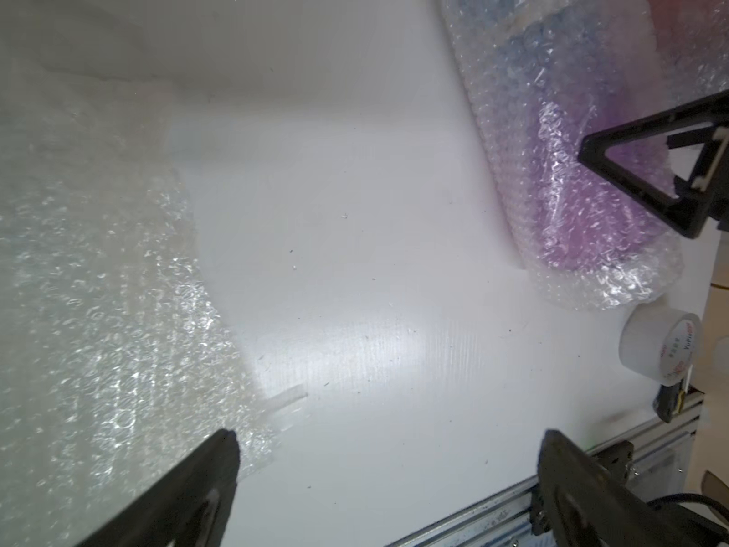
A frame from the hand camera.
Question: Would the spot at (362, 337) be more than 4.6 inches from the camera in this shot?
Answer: yes

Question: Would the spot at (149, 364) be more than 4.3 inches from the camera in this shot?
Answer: yes

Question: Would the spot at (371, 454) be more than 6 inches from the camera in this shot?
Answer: yes

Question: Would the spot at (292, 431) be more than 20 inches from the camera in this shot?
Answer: no

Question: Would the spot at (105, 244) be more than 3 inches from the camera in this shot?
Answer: yes

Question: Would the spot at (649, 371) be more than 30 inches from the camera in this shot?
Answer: no

